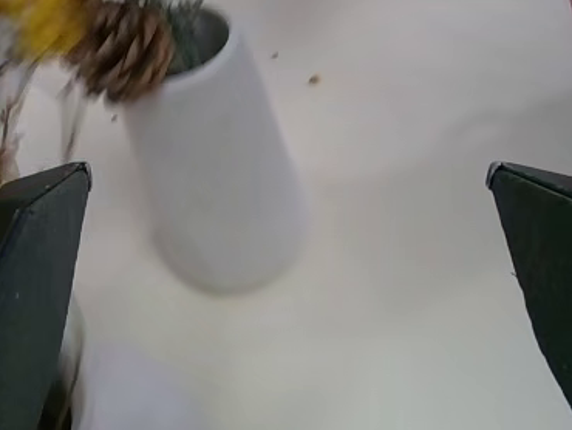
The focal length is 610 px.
width of the vase at (226, 198) in scene: 6.5 cm
the vase at (226, 198) range from camera: 27.0 cm
